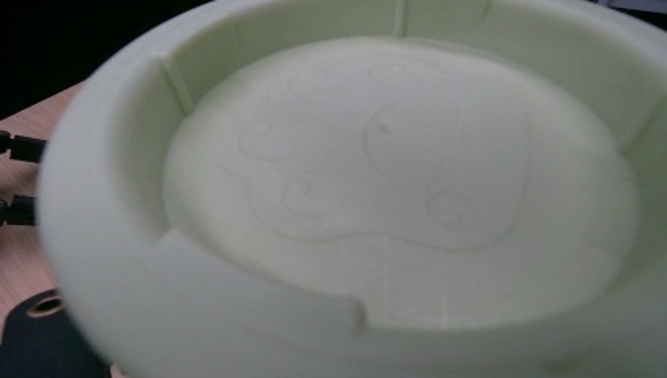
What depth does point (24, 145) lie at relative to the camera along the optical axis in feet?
1.047

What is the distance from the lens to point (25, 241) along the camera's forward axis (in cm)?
28.2

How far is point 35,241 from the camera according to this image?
0.923ft

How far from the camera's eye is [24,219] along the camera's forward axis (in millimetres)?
257

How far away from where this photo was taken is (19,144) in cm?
31.7

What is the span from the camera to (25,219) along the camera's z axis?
0.257 m
